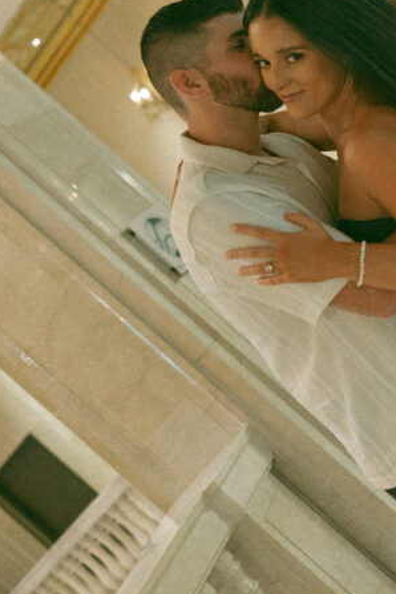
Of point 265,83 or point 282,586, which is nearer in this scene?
point 265,83

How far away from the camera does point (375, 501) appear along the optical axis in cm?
328

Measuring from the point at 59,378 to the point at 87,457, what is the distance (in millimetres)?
5279

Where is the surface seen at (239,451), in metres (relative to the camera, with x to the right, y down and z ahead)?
(0.14, 0.49, 3.28)

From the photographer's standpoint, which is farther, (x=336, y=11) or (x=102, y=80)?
(x=102, y=80)

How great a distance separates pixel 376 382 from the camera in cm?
173

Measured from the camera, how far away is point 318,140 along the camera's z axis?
204 centimetres

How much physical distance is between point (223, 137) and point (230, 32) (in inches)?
7.5

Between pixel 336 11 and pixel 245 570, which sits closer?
pixel 336 11

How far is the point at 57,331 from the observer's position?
3555 millimetres

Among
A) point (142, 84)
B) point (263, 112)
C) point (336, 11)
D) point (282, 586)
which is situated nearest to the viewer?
point (336, 11)

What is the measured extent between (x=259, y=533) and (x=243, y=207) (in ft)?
5.49

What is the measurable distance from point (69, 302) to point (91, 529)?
3.30 m

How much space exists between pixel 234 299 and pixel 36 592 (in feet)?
16.7

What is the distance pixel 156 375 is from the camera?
3.46 metres

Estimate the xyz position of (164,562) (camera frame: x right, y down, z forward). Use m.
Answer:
(-0.08, 0.69, 2.75)

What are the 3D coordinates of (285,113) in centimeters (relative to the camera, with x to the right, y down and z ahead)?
(18, -37, 202)

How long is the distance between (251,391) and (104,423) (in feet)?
1.80

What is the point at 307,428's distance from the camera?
3.34 meters

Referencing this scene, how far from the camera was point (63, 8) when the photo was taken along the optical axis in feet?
27.4

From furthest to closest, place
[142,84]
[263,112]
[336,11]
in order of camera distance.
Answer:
[142,84] > [263,112] > [336,11]

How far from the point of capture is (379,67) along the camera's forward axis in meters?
1.62

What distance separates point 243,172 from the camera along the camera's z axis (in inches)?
72.1
